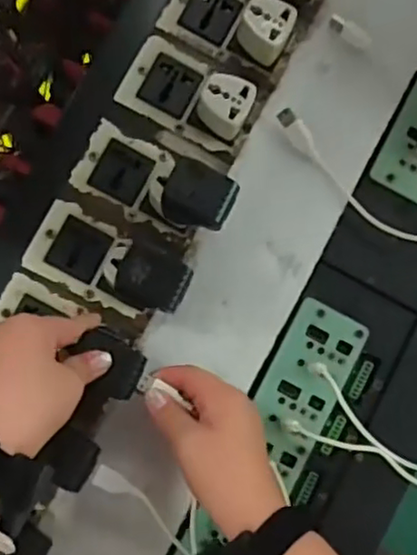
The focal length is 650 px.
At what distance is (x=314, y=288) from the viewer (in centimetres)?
53.1

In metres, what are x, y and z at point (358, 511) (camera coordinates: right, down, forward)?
(0.118, 0.183, 0.493)

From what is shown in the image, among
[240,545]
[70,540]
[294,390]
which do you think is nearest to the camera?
[240,545]

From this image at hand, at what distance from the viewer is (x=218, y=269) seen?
0.500 m

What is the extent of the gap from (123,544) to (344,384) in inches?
8.41

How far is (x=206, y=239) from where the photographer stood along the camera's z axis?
0.506 m

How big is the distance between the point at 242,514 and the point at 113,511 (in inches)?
5.20

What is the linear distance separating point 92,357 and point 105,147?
0.180 m

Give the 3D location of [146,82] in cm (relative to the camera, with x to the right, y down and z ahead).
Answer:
(-5.0, -15.4, 53.2)

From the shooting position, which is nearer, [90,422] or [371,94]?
[90,422]

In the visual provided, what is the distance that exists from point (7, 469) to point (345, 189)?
0.335m

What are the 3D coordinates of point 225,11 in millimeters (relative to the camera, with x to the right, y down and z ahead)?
(13, -215, 551)

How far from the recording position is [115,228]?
1.676ft

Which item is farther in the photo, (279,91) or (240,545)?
(279,91)

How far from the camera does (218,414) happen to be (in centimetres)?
41.7

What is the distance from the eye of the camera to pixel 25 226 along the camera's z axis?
0.507 m

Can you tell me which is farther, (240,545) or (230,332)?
(230,332)

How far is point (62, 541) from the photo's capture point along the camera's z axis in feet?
1.506

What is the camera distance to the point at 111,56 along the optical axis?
533mm

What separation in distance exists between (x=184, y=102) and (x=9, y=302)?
0.210m

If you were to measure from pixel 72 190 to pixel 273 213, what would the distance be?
157 mm

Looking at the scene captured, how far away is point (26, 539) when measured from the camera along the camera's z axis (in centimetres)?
42.1

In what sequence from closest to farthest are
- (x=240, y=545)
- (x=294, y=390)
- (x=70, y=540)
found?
1. (x=240, y=545)
2. (x=70, y=540)
3. (x=294, y=390)
